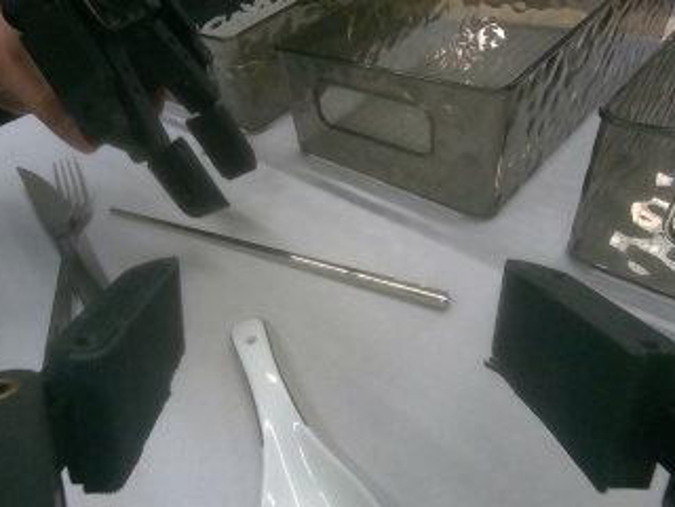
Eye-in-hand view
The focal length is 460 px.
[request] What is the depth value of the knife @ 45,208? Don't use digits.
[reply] three hundred ten millimetres
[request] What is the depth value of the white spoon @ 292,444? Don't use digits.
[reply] one hundred seventy-eight millimetres
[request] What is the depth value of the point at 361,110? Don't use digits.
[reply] two hundred seventy-three millimetres
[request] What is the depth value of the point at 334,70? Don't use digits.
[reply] two hundred fifty-nine millimetres
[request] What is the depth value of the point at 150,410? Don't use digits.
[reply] seventy-nine millimetres
